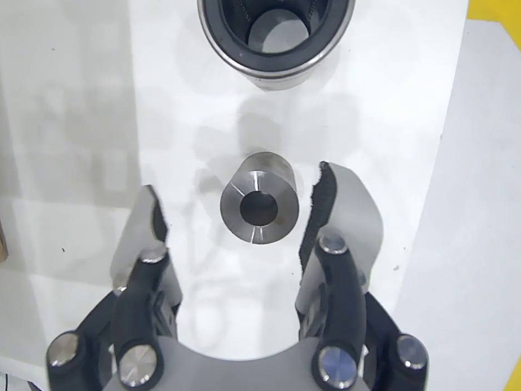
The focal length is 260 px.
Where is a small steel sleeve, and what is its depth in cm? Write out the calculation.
Pixel: (259, 204)
Opposite edges: (220, 205), (296, 192)
Size in the image = √((296 − 220)² + (205 − 192)²) = 77 px
True size ≈ 3.7 cm
Distance from the camera = focal length × true size ÷ size in the image = 260 × 3.7 ÷ 77 = 12.5 cm
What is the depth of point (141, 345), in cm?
6.2
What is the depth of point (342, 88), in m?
0.148
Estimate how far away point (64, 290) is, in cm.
22.8
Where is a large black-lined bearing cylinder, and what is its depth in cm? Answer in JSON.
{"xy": [277, 8], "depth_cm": 14.1}
